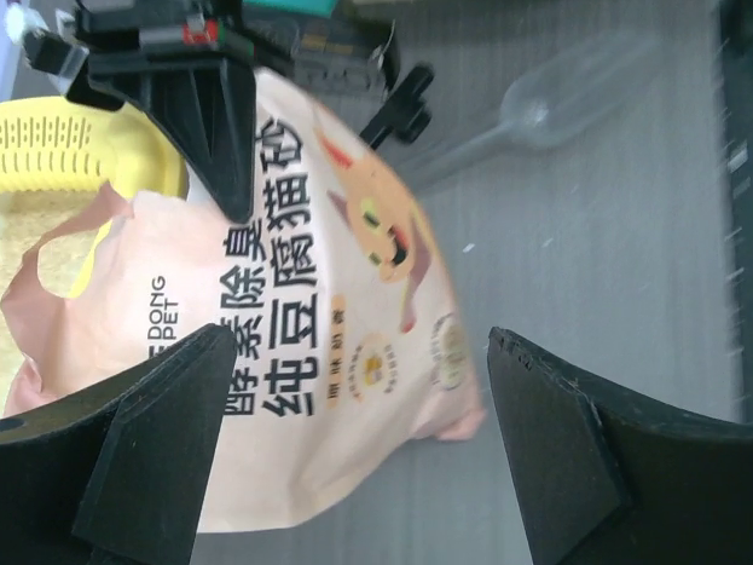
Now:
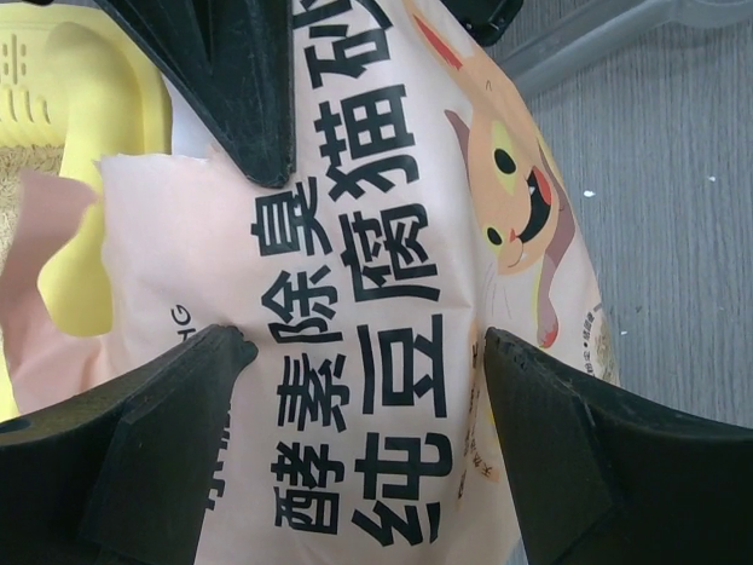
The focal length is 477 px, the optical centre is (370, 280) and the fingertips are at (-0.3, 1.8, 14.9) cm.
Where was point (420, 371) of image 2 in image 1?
[303, 324]
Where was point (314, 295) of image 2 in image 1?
[253, 282]
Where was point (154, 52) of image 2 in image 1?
[179, 147]
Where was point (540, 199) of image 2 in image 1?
[400, 242]
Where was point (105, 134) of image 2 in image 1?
[139, 185]
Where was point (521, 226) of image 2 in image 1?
[391, 256]
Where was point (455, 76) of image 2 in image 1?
[339, 172]
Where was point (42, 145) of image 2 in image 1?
[89, 190]
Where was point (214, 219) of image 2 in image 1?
[201, 235]
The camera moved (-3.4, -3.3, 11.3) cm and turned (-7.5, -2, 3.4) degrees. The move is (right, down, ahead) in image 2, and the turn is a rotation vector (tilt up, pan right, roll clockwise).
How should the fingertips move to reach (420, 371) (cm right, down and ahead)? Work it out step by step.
In image 1: (303, 324)
Lens distortion: small
Without the rotation = (303, 324) rotated by (7.5, 2, -3.4) degrees = (321, 265)
Shift in y = 265 - 371 = -106 px
Pixels from centre = 265 - 280 = -15 px
Depth = (focal length * move down - pixels from centre * move ahead) / shift = (477 * (-3.3) - (-15) * 11.3) / (-106) = (-1574.1 - (-169.5)) / (-106) = -1404.6 / (-106) = 13.3 cm
Right of the camera = (x - centre x) * depth / focal length = (420 - 370) * 13.3 / 477 = 1.4 cm
Down from the camera = (y - centre y) * depth / focal length = (371 - 280) * 13.3 / 477 = 2.5 cm
Offset = (right, down, depth) - fingertips = (1.4, 2.5, 13.3) - (-0.3, 1.8, 14.9) = (1.7, 0.7, -1.6) cm
If I closed now, would that point be between the fingertips? yes
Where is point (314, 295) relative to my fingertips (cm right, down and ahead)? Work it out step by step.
In image 1: (253, 282)
Lens distortion: small
Without the rotation = (253, 282) rotated by (7.5, 2, -3.4) degrees = (268, 226)
Shift in y = 226 - 295 = -69 px
Pixels from centre = 226 - 280 = -54 px
Depth = (focal length * move down - pixels from centre * move ahead) / shift = (477 * (-3.3) - (-54) * 11.3) / (-69) = (-1574.1 - (-610.2)) / (-69) = -963.9 / (-69) = 14.0 cm
Right of the camera = (x - centre x) * depth / focal length = (314 - 370) * 14.0 / 477 = -1.6 cm
Down from the camera = (y - centre y) * depth / focal length = (295 - 280) * 14.0 / 477 = 0.4 cm
Offset = (right, down, depth) - fingertips = (-1.6, 0.4, 14.0) - (-0.3, 1.8, 14.9) = (-1.3, -1.4, -0.9) cm
If I closed now, would that point be between the fingertips? maybe
